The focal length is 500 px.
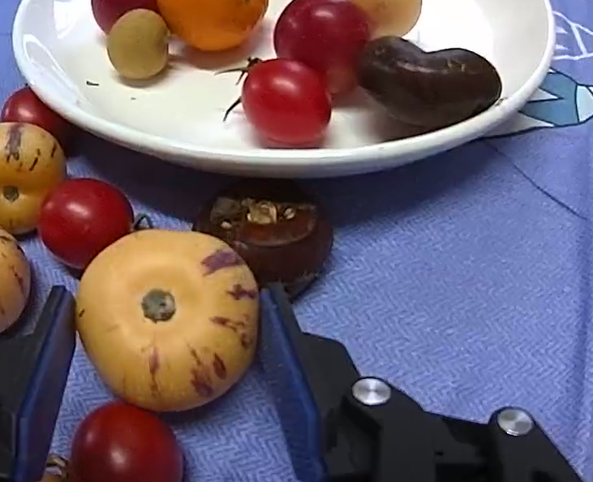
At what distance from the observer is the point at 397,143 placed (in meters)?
0.14

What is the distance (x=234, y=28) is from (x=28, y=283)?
12.6cm

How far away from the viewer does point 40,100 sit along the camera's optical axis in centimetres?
15.4

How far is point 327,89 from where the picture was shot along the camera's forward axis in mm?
163

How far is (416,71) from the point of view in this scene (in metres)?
0.15

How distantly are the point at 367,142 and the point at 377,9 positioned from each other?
0.06 m

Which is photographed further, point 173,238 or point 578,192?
point 578,192

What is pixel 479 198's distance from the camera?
6.72 inches

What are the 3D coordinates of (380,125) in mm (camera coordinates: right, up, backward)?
(32, 42, -181)

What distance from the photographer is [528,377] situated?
0.13 metres

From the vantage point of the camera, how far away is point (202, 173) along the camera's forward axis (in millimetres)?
177

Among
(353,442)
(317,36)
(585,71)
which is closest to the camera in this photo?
(353,442)

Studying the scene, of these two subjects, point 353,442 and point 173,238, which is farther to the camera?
point 173,238

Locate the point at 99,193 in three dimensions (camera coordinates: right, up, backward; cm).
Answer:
(-6.1, 1.4, -14.6)

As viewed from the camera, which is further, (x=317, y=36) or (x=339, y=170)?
(x=317, y=36)

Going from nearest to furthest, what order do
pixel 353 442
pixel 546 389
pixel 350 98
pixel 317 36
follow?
pixel 353 442, pixel 546 389, pixel 317 36, pixel 350 98

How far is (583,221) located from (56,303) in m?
0.17

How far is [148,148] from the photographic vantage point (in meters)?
0.14

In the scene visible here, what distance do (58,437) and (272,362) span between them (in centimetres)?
7.2

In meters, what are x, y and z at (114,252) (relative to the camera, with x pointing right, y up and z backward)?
(-0.045, -0.003, -0.118)

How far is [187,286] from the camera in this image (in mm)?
114
